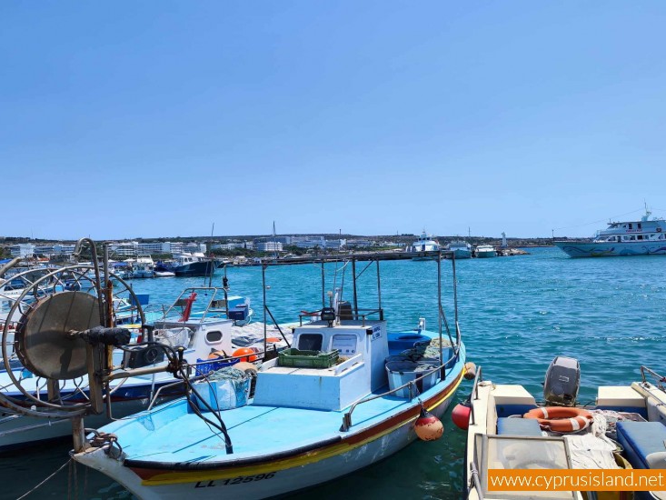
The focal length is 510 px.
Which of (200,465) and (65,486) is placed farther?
(65,486)

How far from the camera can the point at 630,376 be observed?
53.2ft

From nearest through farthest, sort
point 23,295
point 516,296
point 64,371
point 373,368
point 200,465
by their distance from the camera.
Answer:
point 23,295, point 64,371, point 200,465, point 373,368, point 516,296

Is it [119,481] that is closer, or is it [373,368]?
[119,481]

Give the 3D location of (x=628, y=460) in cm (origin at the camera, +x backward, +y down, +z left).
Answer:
(-776, 312, -437)

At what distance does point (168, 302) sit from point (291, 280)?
89.8 feet

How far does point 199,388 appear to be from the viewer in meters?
10.3

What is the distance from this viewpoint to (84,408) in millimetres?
6120

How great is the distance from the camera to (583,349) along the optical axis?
20078 millimetres

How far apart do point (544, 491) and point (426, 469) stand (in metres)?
4.65

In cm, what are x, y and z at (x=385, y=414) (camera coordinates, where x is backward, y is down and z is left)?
(-986, 318, -101)

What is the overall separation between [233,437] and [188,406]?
203 cm

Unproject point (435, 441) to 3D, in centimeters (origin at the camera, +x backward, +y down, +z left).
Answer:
(-1169, 437, -233)

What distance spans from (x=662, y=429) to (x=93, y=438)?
8.50 m

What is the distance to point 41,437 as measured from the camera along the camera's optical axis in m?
11.7

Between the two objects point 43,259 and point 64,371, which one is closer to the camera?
point 64,371

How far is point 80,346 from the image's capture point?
236 inches

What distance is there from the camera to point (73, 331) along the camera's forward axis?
19.3 ft

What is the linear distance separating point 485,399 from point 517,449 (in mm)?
3184

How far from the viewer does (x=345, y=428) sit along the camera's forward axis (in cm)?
879

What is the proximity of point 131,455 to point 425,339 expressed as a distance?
31.1ft

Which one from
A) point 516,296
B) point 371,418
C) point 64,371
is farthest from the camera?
point 516,296

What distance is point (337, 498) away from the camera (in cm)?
919
